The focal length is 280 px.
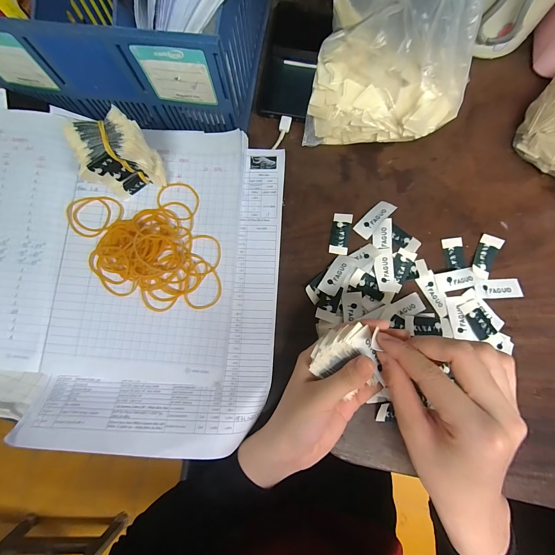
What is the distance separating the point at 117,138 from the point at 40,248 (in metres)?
0.138

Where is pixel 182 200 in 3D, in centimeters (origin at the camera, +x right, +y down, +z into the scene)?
(-9.8, -7.9, 28.6)

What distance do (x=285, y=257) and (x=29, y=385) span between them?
27.0cm

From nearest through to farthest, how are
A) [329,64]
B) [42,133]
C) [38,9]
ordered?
[38,9]
[42,133]
[329,64]

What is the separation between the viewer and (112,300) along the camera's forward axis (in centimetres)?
26.9

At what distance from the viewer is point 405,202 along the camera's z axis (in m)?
0.310

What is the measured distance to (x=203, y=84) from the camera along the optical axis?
243 millimetres

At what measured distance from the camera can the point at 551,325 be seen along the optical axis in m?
0.279

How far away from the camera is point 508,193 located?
310mm

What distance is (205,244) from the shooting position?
282 millimetres

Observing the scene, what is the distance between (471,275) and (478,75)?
248 mm

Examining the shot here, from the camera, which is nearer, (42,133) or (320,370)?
(320,370)

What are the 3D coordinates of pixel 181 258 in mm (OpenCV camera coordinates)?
(-96, -19, 276)

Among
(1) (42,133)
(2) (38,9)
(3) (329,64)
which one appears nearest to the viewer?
(2) (38,9)

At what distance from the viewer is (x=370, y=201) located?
31.0 centimetres

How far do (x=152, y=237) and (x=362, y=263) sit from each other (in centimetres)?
21.4

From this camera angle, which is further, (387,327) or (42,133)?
(42,133)

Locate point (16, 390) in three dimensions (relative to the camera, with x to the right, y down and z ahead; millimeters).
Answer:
(-237, 103, 252)

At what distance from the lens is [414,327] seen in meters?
0.279

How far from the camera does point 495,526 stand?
19.4 centimetres

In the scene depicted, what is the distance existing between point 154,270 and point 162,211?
0.062m

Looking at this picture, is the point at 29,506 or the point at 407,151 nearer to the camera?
the point at 407,151

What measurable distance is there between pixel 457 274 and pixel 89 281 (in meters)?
0.370
